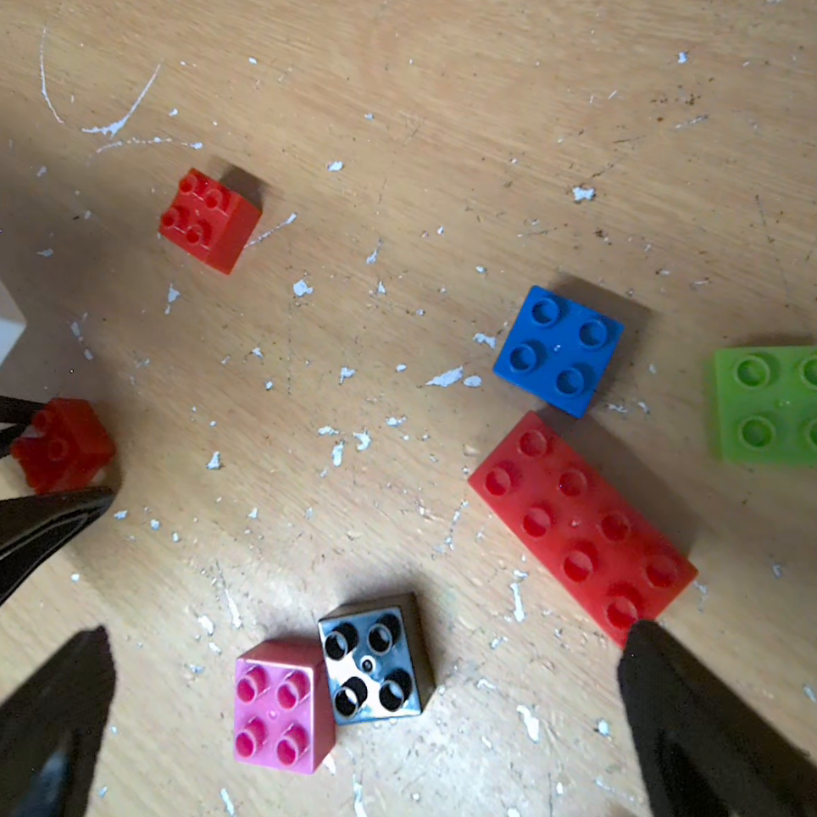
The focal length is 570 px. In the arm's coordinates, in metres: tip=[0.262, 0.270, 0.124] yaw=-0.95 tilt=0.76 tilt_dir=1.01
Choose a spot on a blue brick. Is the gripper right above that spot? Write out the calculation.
Blue brick: pixel (564, 339)
Where the gripper would land: (464, 561)
Offset right in the picture ≈ 0.039 m
Offset up in the picture ≈ 0.068 m
Picture right, in the arm's axes = (cos(yaw), sin(yaw)) = (cos(-0.95), sin(-0.95)) = (0.582, -0.813)
Picture up, in the arm's axes = (-sin(yaw), cos(yaw)) = (0.813, 0.582)
Move = offset right * picture right + offset up * picture up = 0.039 * (0.582, -0.813) + 0.068 * (0.813, 0.582) = (0.078, 0.008) m
New position = tip + move = (0.262, 0.270) + (0.078, 0.008) = (0.340, 0.278) m
Length of the move = sqrt(0.078^2 + 0.008^2) = 0.078 m
Lined up (within 0.02 m)? 0.078 >= 0.02, so no
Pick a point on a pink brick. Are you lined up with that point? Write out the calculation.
Pink brick: pixel (282, 691)
Where the gripper would land: (464, 561)
Offset right in the picture ≈ -0.060 m
Offset up in the picture ≈ -0.041 m
Picture right, in the arm's axes = (cos(yaw), sin(yaw)) = (cos(-0.95), sin(-0.95)) = (0.582, -0.813)
Picture up, in the arm's axes = (-sin(yaw), cos(yaw)) = (0.813, 0.582)
Move = offset right * picture right + offset up * picture up = -0.060 * (0.582, -0.813) + (-0.041) * (0.813, 0.582) = (-0.068, 0.025) m
New position = tip + move = (0.262, 0.270) + (-0.068, 0.025) = (0.194, 0.295) m
Length of the move = sqrt((-0.068)^2 + 0.025^2) = 0.072 m
Lined up (within 0.02 m)? 0.072 >= 0.02, so no
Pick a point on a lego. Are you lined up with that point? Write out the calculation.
Lego: pixel (604, 551)
Where the gripper would land: (464, 561)
Offset right in the picture ≈ 0.046 m
Offset up in the picture ≈ 0.008 m
Picture right, in the arm's axes = (cos(yaw), sin(yaw)) = (cos(-0.95), sin(-0.95)) = (0.582, -0.813)
Picture up, in the arm's axes = (-sin(yaw), cos(yaw)) = (0.813, 0.582)
Move = offset right * picture right + offset up * picture up = 0.046 * (0.582, -0.813) + 0.008 * (0.813, 0.582) = (0.033, -0.033) m
New position = tip + move = (0.262, 0.270) + (0.033, -0.033) = (0.295, 0.237) m
Length of the move = sqrt(0.033^2 + (-0.033)^2) = 0.047 m
Lined up (within 0.02 m)? 0.047 >= 0.02, so no
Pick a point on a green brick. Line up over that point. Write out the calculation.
Green brick: pixel (779, 388)
Where the gripper would land: (464, 561)
Offset right in the picture ≈ 0.095 m
Offset up in the picture ≈ 0.051 m
Picture right, in the arm's axes = (cos(yaw), sin(yaw)) = (cos(-0.95), sin(-0.95)) = (0.582, -0.813)
Picture up, in the arm's axes = (-sin(yaw), cos(yaw)) = (0.813, 0.582)
Move = offset right * picture right + offset up * picture up = 0.095 * (0.582, -0.813) + 0.051 * (0.813, 0.582) = (0.097, -0.048) m
New position = tip + move = (0.262, 0.270) + (0.097, -0.048) = (0.359, 0.222) m
Length of the move = sqrt(0.097^2 + (-0.048)^2) = 0.108 m
Already lined up (within 0.02 m)? 0.108 >= 0.02, so no
